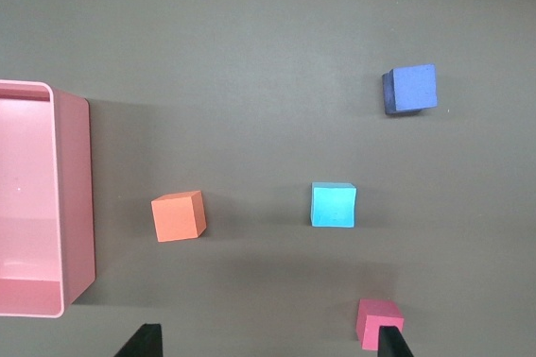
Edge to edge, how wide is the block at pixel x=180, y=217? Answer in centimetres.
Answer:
7.5 cm
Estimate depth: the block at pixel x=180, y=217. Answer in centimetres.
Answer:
53.1 cm
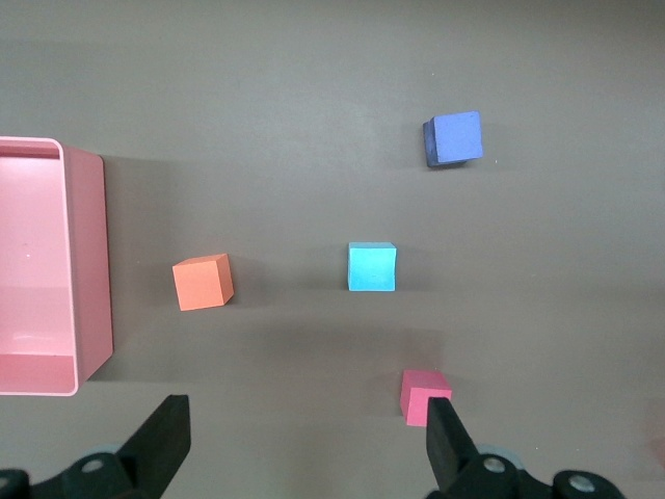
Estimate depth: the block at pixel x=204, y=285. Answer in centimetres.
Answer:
53.4 cm
